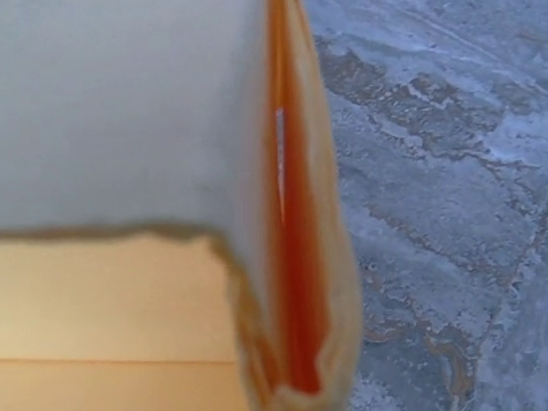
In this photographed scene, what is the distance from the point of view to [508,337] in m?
0.224

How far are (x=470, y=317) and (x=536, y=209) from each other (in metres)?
0.066

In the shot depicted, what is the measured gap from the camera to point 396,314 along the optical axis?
0.226 metres

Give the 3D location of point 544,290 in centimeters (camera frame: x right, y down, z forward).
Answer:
(12.5, 3.9, 23.4)

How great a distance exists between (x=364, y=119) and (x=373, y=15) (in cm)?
6.4

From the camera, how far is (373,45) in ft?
0.915

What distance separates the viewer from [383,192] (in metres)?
0.248

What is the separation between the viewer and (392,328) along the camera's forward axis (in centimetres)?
22.3

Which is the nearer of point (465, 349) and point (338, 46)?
point (465, 349)

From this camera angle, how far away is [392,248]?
9.34 inches

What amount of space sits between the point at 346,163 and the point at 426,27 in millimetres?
95

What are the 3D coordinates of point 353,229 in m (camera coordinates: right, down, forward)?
(0.036, 0.011, 0.239)

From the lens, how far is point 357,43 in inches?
10.97

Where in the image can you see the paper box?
[57,99]

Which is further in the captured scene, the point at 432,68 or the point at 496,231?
the point at 432,68

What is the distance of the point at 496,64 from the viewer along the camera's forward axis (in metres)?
0.280

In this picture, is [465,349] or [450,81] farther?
[450,81]

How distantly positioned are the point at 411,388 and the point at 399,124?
127mm
